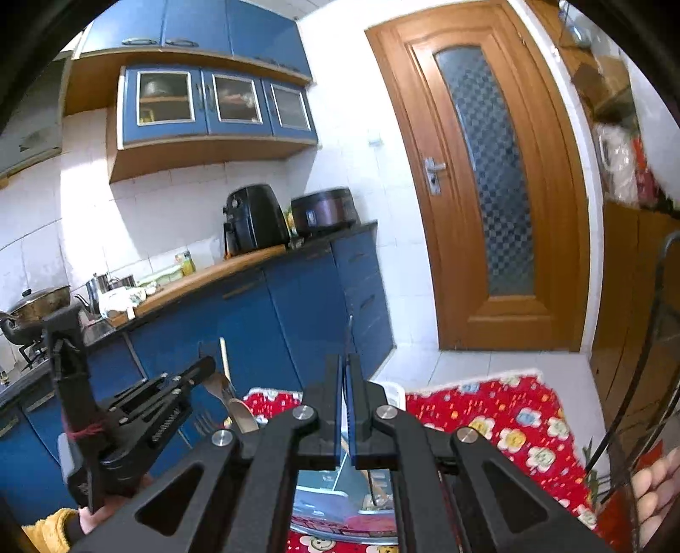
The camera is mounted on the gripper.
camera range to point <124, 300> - 17.8 inches.
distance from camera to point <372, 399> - 3.6 inches.
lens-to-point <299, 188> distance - 61.5 inches.
